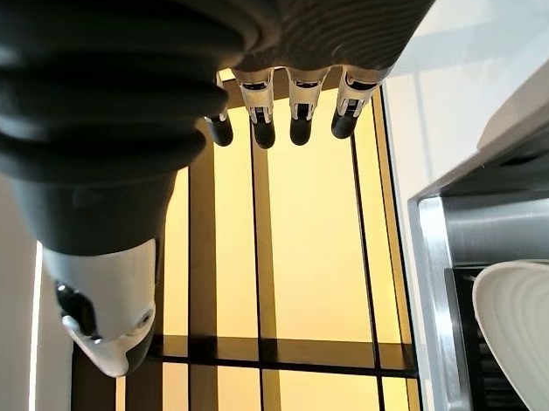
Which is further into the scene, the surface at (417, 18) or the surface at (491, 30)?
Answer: the surface at (491, 30)
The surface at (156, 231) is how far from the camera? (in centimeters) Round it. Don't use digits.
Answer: seven centimetres
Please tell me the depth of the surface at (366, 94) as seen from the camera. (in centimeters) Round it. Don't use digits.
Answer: twelve centimetres
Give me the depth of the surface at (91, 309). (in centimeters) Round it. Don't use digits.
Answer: six centimetres
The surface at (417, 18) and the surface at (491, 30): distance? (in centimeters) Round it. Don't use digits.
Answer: fifteen centimetres
